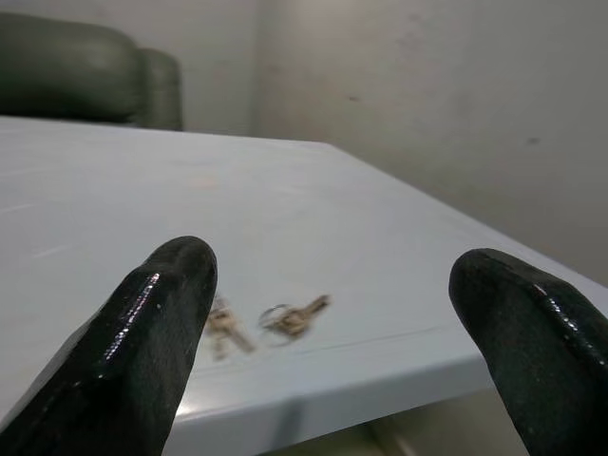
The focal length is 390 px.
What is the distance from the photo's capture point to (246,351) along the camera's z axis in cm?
24.6

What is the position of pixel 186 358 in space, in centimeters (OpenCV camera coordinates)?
(-2.6, 2.9, 8.1)

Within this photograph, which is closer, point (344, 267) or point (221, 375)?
point (221, 375)

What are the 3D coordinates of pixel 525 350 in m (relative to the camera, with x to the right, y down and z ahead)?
(0.042, 0.024, 0.073)

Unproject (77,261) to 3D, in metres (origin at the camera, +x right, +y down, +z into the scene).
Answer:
(-0.196, 0.033, 0.321)

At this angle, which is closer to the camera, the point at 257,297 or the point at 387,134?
the point at 257,297

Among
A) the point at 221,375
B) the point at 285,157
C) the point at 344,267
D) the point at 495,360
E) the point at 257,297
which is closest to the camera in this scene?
the point at 495,360

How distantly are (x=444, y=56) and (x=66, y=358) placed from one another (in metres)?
0.909

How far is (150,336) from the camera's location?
0.063m

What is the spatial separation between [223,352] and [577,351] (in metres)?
0.214

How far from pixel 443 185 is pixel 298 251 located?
1.784ft

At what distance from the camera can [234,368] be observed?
23.2cm

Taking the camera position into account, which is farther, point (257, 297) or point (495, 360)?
point (257, 297)

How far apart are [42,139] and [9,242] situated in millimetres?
620

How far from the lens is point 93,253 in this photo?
33.7 cm

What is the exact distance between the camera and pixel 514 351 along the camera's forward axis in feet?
0.250

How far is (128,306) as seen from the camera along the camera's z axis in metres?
0.066

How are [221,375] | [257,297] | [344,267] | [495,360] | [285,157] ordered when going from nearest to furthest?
[495,360] → [221,375] → [257,297] → [344,267] → [285,157]

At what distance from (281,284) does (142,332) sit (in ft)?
0.876

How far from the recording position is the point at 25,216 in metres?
0.384

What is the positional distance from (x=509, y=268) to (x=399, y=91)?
2.919 feet

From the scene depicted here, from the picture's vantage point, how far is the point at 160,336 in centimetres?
6.7

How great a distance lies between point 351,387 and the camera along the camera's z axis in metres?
0.230
